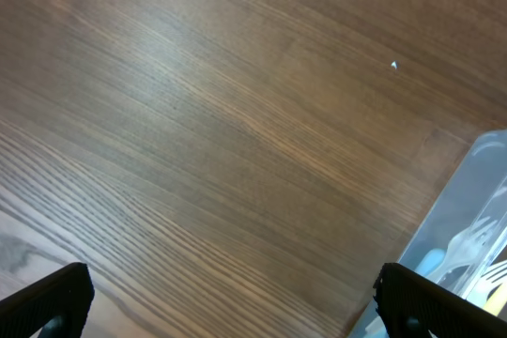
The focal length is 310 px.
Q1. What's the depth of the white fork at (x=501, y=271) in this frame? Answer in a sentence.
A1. As far as I can tell, the white fork at (x=501, y=271) is 30.7 cm from the camera.

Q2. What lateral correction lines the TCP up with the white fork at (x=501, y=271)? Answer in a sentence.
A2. The TCP must translate sideways to align with the white fork at (x=501, y=271), by 26.9 cm right.

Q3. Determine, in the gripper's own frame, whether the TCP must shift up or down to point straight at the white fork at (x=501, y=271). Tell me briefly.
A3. Move down.

